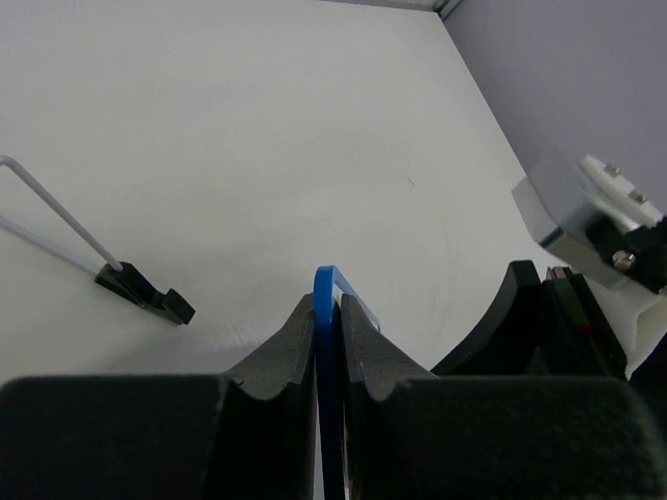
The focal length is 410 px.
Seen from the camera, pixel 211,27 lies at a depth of 46 centimetres.
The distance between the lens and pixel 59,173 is 32 centimetres.
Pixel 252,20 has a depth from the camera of 50 centimetres.
